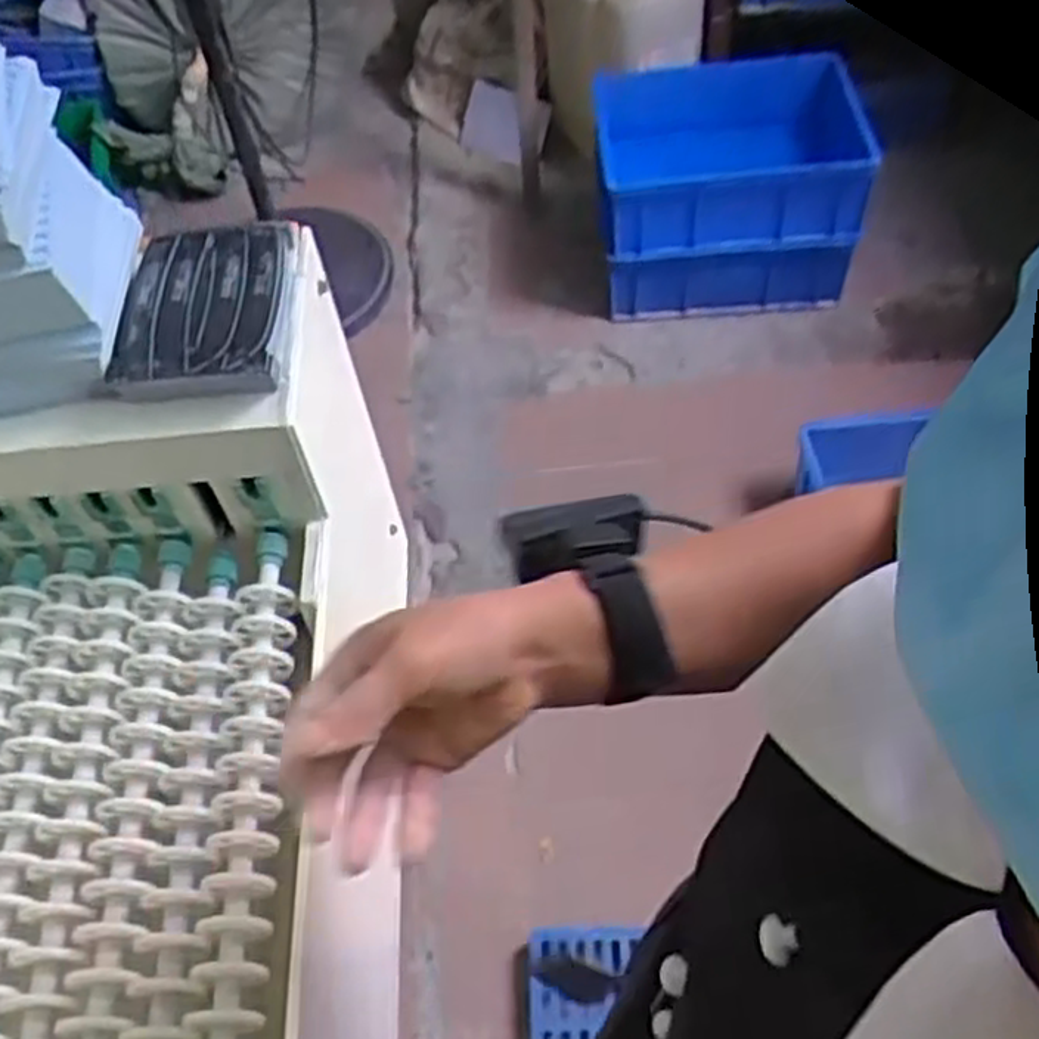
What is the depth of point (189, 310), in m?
0.68
